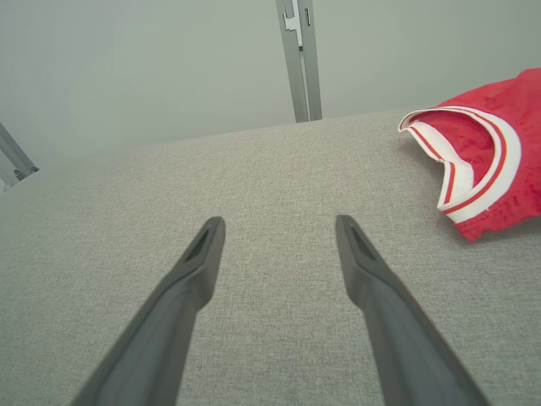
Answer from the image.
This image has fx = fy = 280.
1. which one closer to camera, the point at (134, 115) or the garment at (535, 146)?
the garment at (535, 146)
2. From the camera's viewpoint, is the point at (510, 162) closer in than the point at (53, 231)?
yes
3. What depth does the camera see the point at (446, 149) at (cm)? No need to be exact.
27 cm
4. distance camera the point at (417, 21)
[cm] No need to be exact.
60 cm
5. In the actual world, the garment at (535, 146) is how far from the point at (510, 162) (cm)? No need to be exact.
2 cm
